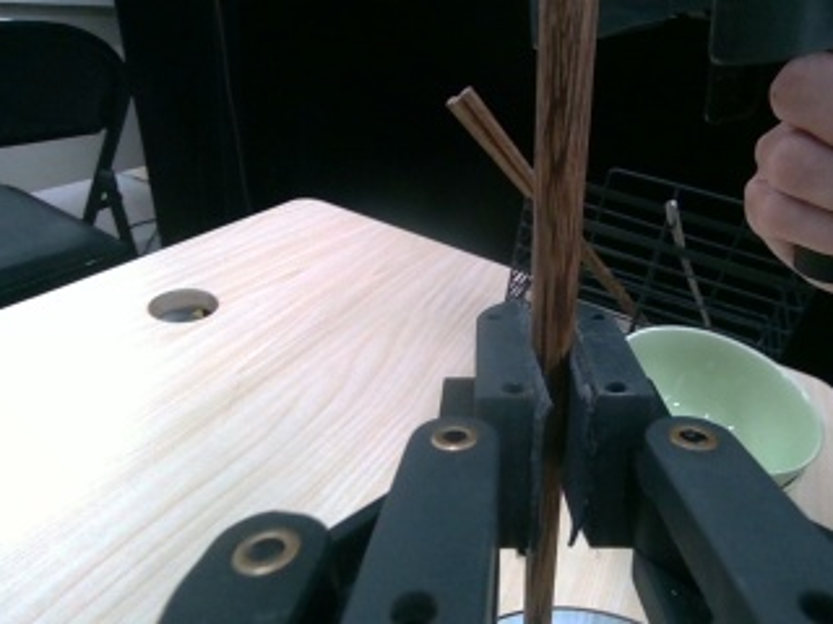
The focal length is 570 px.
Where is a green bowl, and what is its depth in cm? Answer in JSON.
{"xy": [722, 383], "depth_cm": 36.9}
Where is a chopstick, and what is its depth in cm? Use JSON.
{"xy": [469, 110], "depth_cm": 35.3}
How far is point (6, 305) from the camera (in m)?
0.818
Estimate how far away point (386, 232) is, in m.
0.619
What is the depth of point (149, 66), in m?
1.232
